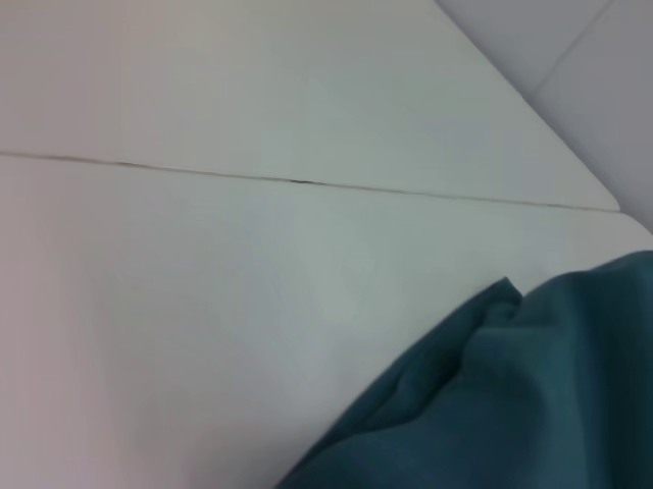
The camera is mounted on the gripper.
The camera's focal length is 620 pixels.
Q1. Find the distance between point (138, 136) and the camera.
A1. Somewhere near 12.7 inches.

Q2. Which is closer: point (499, 175), the shirt seen at (531, 409)?
A2. The shirt seen at (531, 409) is in front.

Q3. How far off is point (251, 57) from whoever took this picture?
A3. Estimated at 18.1 inches.

Q4. Judging from the image, how far is point (587, 87) from the shirt seen at (531, 409)?
A4. About 23.3 inches.

Q5. Quick one: point (245, 55) or point (529, 425), which is farther out from the camera?
A5. My answer is point (245, 55).

Q6. Given point (587, 87) and point (119, 367), return the one farther from the camera.
A6. It would be point (587, 87).

Q7. How far is point (138, 136) located from point (529, 425)?
A7. I get 9.1 inches.

